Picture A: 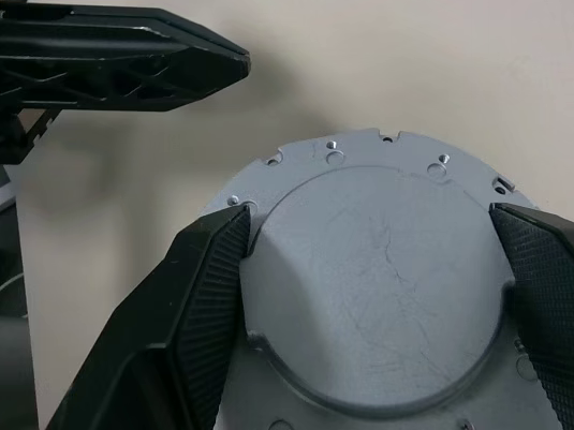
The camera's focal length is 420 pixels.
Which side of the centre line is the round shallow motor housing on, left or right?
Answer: right
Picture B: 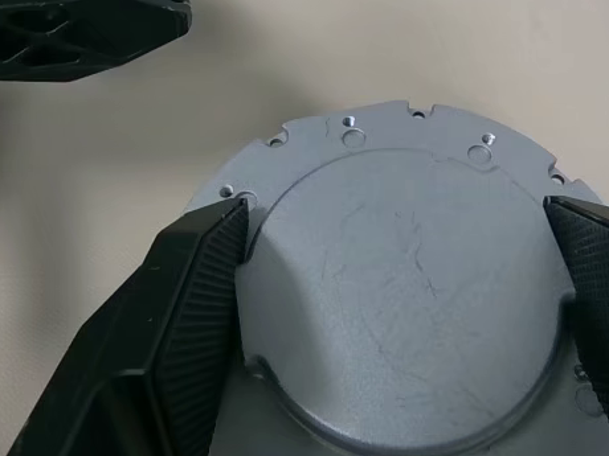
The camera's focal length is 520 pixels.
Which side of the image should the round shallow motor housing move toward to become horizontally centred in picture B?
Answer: left
